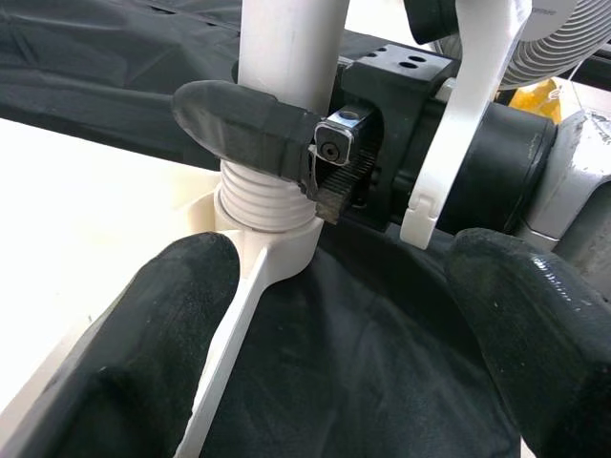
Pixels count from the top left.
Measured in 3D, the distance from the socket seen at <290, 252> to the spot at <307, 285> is 27 mm.
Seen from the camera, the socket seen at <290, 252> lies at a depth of 168 mm.
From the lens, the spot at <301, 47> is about 112 mm away.
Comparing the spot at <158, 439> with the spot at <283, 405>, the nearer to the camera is the spot at <158, 439>.
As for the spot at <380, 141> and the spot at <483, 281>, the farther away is the spot at <380, 141>.
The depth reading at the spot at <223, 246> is 91 mm.
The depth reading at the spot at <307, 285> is 188 mm.
